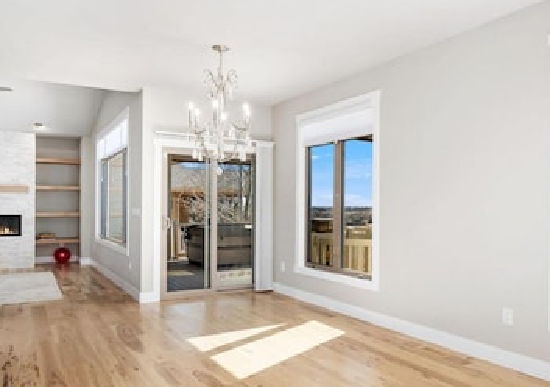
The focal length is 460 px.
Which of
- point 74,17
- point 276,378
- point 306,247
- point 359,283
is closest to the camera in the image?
point 276,378

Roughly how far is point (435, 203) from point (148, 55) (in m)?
3.07

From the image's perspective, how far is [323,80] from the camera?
17.8 feet

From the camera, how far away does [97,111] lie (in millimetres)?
9449

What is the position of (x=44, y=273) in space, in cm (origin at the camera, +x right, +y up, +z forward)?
(-412, -148, 886)

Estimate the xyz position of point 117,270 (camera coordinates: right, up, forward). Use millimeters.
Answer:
(-2429, -1229, 7557)

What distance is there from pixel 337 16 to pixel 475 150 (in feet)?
4.98

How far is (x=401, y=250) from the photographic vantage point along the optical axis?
4368 mm

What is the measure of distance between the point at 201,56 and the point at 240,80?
881mm

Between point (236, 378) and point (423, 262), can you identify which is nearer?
point (236, 378)

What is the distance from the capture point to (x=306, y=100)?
19.9 feet

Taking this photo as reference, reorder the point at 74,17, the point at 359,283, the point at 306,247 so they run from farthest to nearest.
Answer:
the point at 306,247, the point at 359,283, the point at 74,17

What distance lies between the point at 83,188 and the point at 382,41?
27.5 ft

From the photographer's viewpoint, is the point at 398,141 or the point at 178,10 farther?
the point at 398,141

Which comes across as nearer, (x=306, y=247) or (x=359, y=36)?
(x=359, y=36)

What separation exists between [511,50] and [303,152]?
10.4 feet

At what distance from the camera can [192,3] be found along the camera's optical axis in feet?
11.6

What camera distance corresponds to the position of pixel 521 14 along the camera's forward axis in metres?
3.29

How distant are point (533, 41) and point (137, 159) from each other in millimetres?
4862

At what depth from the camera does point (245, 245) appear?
22.3 feet

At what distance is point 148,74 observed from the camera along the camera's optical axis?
5438 mm

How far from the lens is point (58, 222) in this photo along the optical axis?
35.5 ft

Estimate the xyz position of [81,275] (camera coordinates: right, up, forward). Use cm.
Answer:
(-338, -147, 861)
